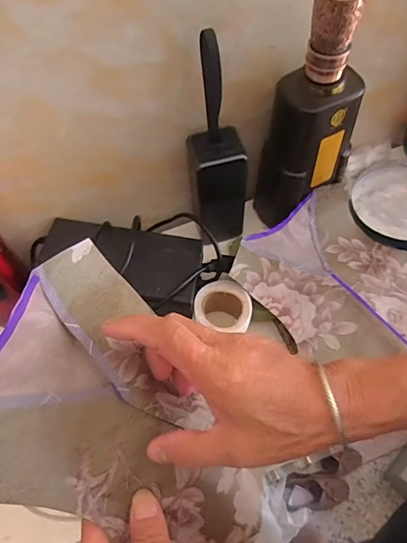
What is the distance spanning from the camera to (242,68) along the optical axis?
0.429m

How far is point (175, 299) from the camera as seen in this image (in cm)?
41.7

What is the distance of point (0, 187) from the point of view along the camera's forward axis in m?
0.418

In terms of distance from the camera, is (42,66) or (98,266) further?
(42,66)

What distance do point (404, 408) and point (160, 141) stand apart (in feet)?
1.143

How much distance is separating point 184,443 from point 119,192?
31.9cm

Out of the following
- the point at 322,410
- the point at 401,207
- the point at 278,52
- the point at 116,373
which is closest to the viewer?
the point at 322,410

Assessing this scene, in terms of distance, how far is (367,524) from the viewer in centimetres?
105.3

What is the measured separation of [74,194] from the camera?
46.0cm

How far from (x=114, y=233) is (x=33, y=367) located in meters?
0.229

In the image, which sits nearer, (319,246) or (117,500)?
(117,500)

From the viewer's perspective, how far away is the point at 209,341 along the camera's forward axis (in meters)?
0.264

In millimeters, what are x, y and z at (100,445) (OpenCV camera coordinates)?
(-70, 118, 264)

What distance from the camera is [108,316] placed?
11.51 inches

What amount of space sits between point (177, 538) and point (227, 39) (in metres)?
0.418

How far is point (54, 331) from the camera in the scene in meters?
0.268

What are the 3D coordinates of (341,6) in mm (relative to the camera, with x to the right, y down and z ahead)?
(102, -192, 337)

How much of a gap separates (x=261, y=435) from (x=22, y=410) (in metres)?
0.145

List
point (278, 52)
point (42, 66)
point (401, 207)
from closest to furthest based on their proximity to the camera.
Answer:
point (42, 66) < point (278, 52) < point (401, 207)

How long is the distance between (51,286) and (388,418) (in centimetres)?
22.8

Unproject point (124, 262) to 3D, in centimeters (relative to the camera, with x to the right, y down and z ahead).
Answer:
(-8.2, -0.7, 43.0)

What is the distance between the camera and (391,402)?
24.3 cm

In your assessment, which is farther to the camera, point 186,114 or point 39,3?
point 186,114
